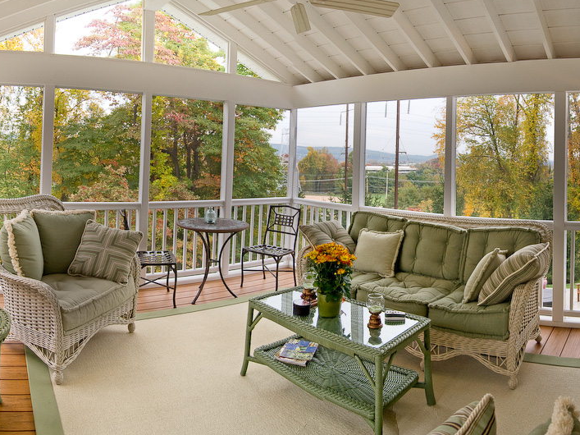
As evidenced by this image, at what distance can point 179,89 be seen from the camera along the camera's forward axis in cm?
565

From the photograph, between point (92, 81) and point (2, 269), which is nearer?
point (2, 269)

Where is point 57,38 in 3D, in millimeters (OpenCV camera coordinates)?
(-2351, -1810, 5216)

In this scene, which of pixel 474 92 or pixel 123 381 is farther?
pixel 474 92

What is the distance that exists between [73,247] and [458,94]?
380 centimetres

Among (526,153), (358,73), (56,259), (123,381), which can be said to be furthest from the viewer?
(358,73)

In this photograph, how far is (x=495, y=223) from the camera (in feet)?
15.1

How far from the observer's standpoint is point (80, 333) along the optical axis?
3.48 meters

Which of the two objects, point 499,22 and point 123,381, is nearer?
point 123,381

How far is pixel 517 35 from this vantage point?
4.52 meters

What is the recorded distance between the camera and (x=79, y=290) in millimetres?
3635

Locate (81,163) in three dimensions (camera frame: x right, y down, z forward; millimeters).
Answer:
(-2510, -648, 6234)

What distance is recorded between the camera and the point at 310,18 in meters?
5.04

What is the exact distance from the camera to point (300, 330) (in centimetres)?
309

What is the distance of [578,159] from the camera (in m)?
4.64

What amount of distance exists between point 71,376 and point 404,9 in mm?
3982

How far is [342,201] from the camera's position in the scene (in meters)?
6.40

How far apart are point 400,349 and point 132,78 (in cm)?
405

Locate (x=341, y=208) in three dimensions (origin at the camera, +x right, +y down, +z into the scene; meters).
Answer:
(0.63, -0.10, 6.22)

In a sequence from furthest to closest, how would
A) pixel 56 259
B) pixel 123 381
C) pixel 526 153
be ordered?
pixel 526 153 > pixel 56 259 > pixel 123 381

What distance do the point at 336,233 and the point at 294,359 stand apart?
6.04 feet

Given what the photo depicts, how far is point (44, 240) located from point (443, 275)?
3.17 m

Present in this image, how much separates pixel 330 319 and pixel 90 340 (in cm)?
199
